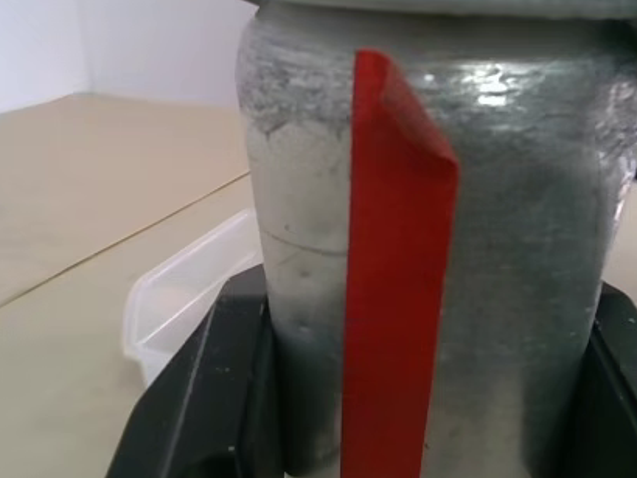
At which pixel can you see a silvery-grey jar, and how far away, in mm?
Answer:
x=502, y=228, 58 mm
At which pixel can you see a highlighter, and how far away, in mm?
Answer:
No highlighter in view
